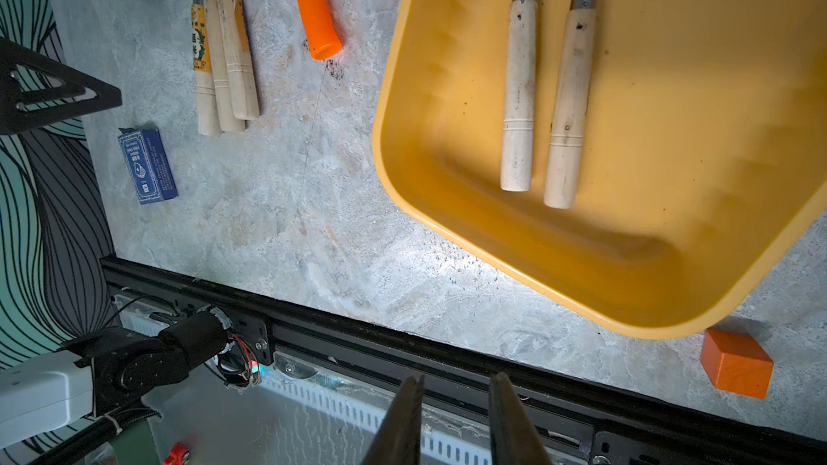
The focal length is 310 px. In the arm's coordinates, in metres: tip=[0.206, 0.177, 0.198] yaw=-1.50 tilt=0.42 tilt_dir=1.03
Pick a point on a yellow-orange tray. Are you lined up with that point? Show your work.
Yellow-orange tray: at (667, 134)
Going straight down, the gripper lands at: (523, 236)
Offset right in the picture ≈ 0.094 m
Offset up in the picture ≈ 0.075 m
Picture right, in the arm's axes = (cos(yaw), sin(yaw)) = (cos(-1.50), sin(-1.50)) = (0.071, -0.997)
Picture up, in the arm's axes = (-sin(yaw), cos(yaw)) = (0.997, 0.071)
Move = offset right × picture right + offset up × picture up = 0.094 × (0.071, -0.997) + 0.075 × (0.997, 0.071) = (0.081, -0.088) m
New position = tip + move = (0.206, 0.177) + (0.081, -0.088) = (0.287, 0.089) m
Distance to move = √(0.081² + (-0.088)²) = 0.120 m
Lined up (within 0.02 m)? 0.120 ≥ 0.02, so no
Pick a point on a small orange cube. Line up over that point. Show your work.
Small orange cube: at (737, 362)
Going straight down, the gripper lands at: (523, 236)
Offset right in the picture ≈ 0.150 m
Offset up in the picture ≈ -0.070 m
Picture right, in the arm's axes = (cos(yaw), sin(yaw)) = (cos(-1.50), sin(-1.50)) = (0.071, -0.997)
Picture up, in the arm's axes = (-sin(yaw), cos(yaw)) = (0.997, 0.071)
Move = offset right × picture right + offset up × picture up = 0.150 × (0.071, -0.997) + (-0.070) × (0.997, 0.071) = (-0.059, -0.155) m
New position = tip + move = (0.206, 0.177) + (-0.059, -0.155) = (0.147, 0.022) m
Distance to move = √((-0.059)² + (-0.155)²) = 0.166 m
Lined up already (within 0.02 m)? 0.166 ≥ 0.02, so no
